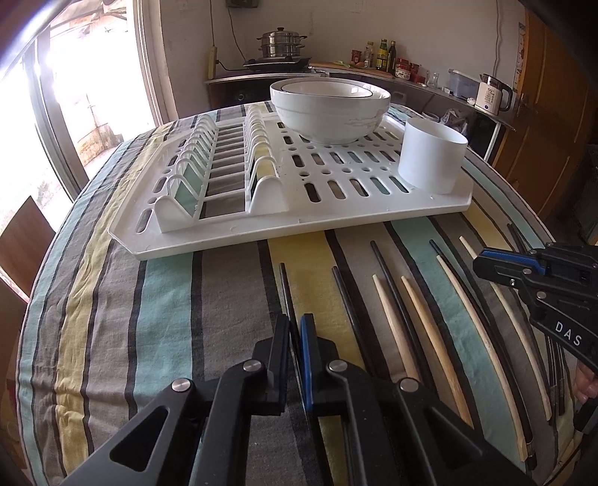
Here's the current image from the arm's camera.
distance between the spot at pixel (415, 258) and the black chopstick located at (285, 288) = 10.2 cm
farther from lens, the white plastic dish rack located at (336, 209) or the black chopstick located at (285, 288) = the white plastic dish rack
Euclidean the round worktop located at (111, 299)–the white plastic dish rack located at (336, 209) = 19.9 cm
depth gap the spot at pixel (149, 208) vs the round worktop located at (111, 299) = 5.0 cm
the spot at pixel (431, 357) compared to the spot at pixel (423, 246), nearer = the spot at pixel (431, 357)
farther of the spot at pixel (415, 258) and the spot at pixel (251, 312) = the spot at pixel (415, 258)
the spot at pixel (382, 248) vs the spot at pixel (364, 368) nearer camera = the spot at pixel (364, 368)
